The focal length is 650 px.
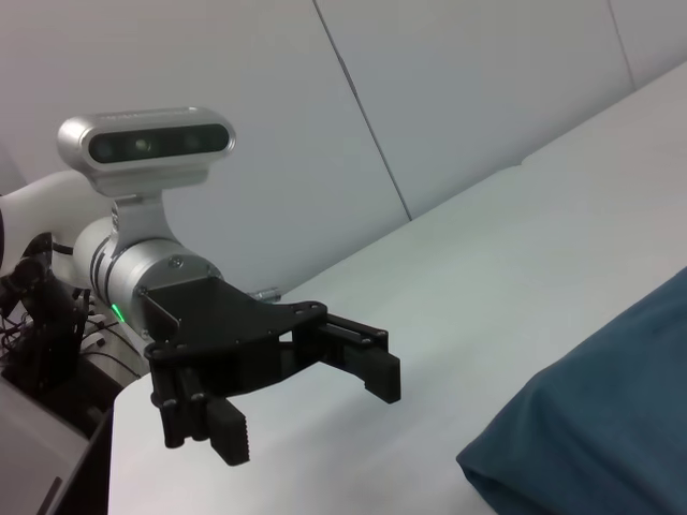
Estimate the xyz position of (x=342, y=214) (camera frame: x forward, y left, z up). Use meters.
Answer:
(0.869, 0.009, 0.063)

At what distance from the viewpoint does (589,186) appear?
69.3 centimetres

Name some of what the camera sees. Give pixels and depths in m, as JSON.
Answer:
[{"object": "shirt", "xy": [600, 428], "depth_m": 0.330}]

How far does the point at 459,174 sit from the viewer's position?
911mm

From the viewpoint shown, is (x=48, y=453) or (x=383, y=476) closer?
(x=383, y=476)

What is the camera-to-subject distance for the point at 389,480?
1.387ft

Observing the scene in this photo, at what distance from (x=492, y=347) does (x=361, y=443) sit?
12.6 cm

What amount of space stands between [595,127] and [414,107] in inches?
9.27

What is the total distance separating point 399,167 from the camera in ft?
2.890

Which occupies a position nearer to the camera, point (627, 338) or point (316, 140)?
point (627, 338)

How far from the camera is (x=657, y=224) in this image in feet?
1.809

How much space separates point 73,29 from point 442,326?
0.515m

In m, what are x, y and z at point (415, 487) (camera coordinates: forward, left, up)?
(0.405, -0.041, -0.140)

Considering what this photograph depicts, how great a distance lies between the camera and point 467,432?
0.429 m

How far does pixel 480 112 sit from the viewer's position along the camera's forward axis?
0.895 metres

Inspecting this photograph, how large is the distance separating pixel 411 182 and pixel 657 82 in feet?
1.208

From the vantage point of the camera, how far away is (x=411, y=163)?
2.904 feet

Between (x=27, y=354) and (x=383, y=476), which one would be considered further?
(x=27, y=354)
